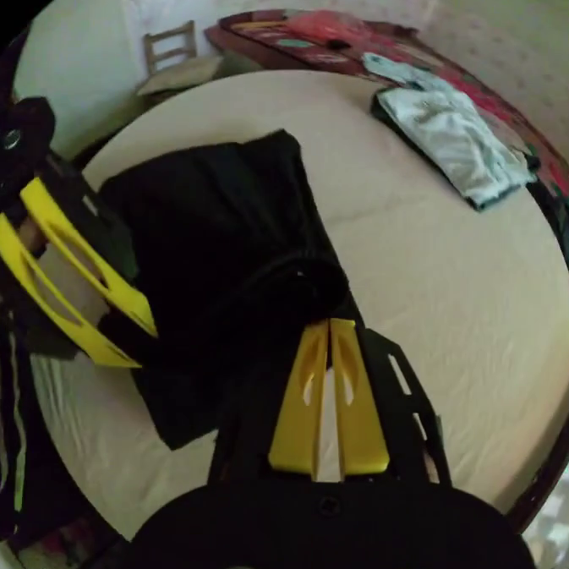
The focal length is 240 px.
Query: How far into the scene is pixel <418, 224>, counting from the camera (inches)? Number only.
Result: 11.6
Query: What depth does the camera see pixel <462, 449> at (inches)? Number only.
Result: 7.0
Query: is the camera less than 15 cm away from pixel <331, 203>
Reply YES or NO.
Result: NO
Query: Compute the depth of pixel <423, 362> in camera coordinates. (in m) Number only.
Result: 0.222
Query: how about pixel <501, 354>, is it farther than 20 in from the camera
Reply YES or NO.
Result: NO
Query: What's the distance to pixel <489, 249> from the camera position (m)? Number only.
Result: 0.287
